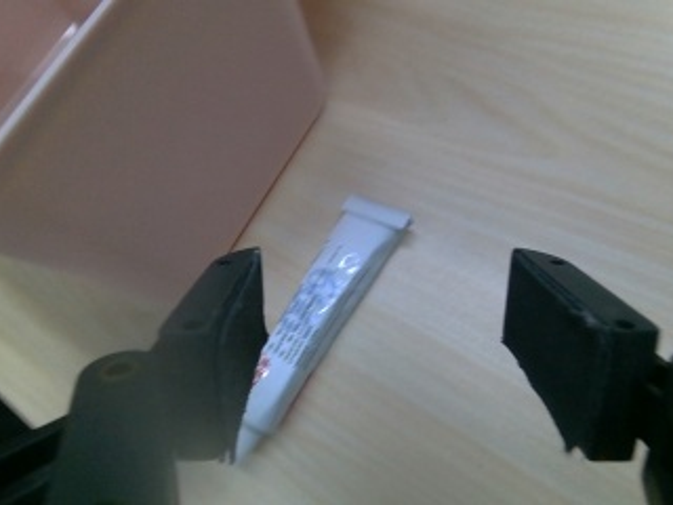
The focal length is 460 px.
Determine the physical width of the tube. In centimeters, please. Number only.
Answer:
2.4
If you measured the tube with a tape, what would you get along its longest side in centimeters? Number only.
Answer:
13.1
From where this photo was taken, how far away is the tube in centimeters? Number only.
Answer:
20.0
